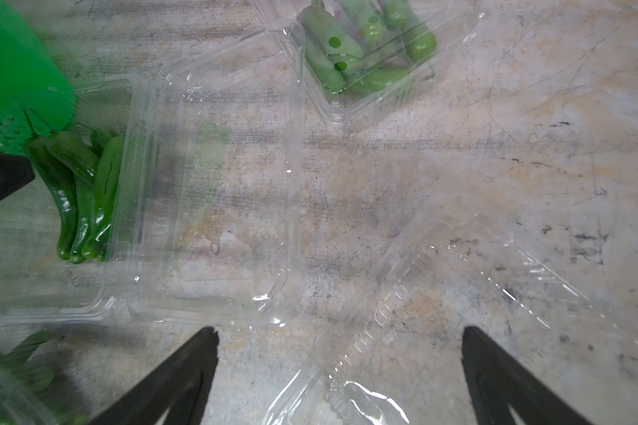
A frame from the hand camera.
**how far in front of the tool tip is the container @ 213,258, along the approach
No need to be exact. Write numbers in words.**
eleven centimetres

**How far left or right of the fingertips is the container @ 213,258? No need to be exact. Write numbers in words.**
left eleven centimetres

